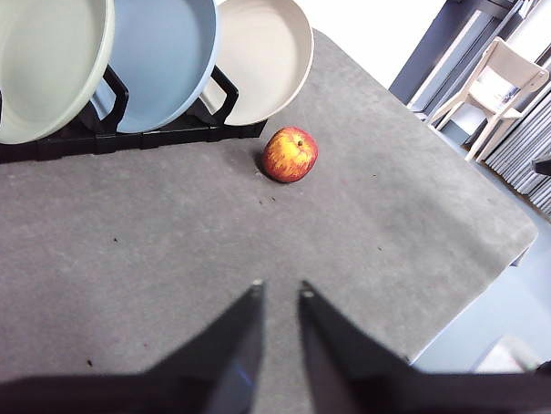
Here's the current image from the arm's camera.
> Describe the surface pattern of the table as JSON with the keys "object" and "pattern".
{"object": "table", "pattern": "mottled grey with a few dark specks"}
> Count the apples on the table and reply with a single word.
One
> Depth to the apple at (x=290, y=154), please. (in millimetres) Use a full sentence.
Along the camera's viewing axis, the apple at (x=290, y=154) is 546 mm out.
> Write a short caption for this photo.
Tabletop with fruit and racked dishes
